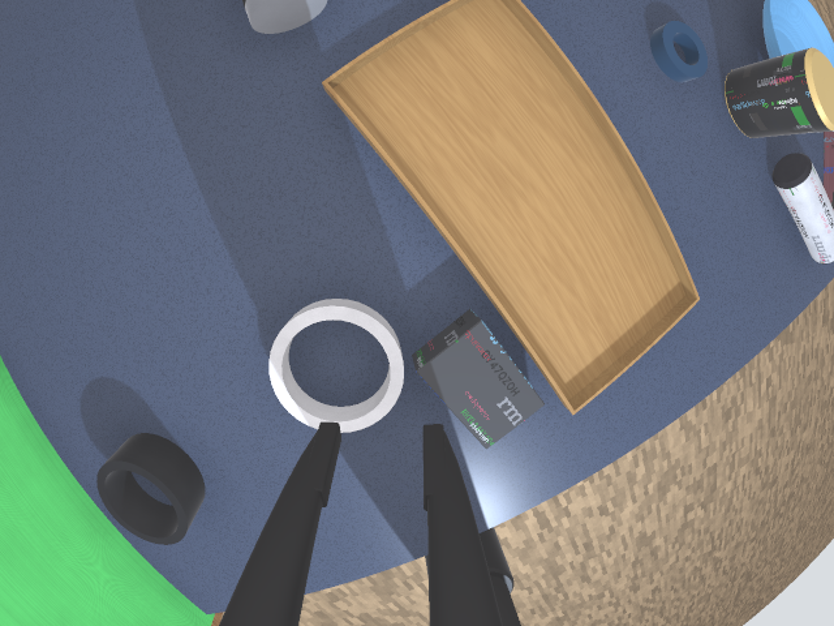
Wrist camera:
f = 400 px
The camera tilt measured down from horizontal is 75 deg.
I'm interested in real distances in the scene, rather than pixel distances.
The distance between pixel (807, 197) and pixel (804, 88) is 134 mm.
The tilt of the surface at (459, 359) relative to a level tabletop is 0 deg.
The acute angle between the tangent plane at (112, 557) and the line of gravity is 0 deg.
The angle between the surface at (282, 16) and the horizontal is 90 deg.
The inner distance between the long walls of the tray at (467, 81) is 149 mm.
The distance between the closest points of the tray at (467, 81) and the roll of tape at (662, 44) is 97 mm.
